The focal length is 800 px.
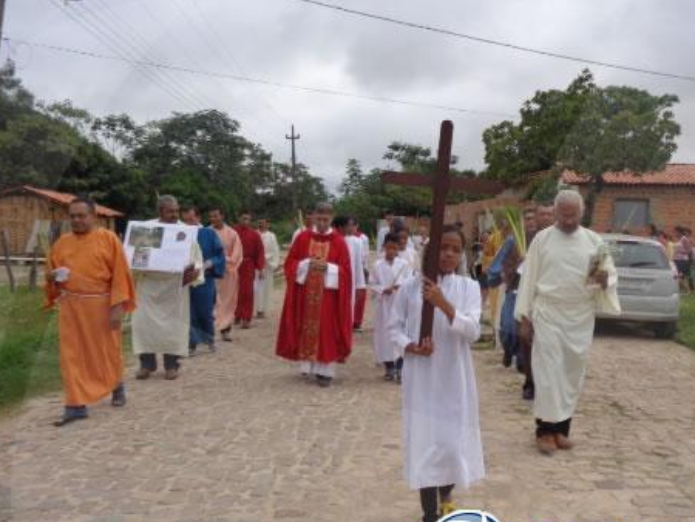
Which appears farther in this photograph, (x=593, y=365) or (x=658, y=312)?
(x=658, y=312)

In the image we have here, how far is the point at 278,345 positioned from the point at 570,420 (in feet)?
11.3

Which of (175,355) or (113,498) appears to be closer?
(113,498)

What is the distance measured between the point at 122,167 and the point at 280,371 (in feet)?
89.7

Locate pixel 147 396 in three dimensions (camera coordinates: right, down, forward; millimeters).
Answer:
(-1854, 1255, 7512)

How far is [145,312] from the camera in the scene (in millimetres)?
8258

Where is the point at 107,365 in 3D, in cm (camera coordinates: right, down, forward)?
(-197, 86, 664)

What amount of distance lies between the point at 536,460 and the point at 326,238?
3804 mm

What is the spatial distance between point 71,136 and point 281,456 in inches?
1228

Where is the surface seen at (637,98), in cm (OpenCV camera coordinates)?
(629, -354, 1727)

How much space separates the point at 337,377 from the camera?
8.59 m

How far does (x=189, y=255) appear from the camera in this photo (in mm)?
8265

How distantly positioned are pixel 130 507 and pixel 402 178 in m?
2.36

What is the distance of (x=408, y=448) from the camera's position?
394cm

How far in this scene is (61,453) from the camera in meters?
5.58

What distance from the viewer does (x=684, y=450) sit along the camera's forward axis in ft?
18.5

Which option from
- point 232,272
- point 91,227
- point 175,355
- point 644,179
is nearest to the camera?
point 91,227

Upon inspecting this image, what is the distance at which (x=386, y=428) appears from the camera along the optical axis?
622 cm

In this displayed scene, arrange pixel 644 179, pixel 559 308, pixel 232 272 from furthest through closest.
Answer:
pixel 644 179, pixel 232 272, pixel 559 308

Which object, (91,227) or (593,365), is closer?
(91,227)

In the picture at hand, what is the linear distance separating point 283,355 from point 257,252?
4.18m

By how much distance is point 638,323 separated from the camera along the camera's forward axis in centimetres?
1322

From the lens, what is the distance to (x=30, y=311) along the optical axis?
14516 millimetres
